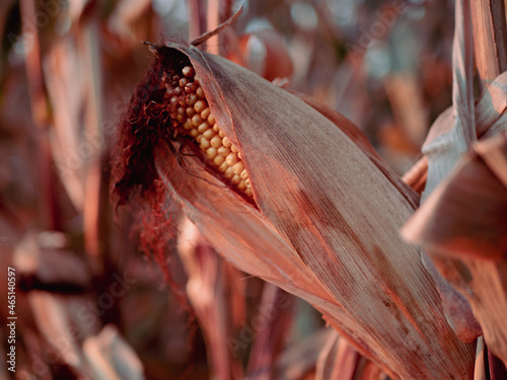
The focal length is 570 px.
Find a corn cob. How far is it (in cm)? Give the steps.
Location: (202, 125)
Opposite edges: (165, 70), (248, 196)
Apparent size = √((248 − 165)² + (196 − 70)²) = 151 px
True size ≈ 8.5 cm
Depth = focal length × true size ÷ apparent size = 570 × 8.5 ÷ 151 = 32.1 cm
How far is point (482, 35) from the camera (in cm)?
33.1
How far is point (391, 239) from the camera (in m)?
0.30
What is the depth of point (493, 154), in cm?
22.0
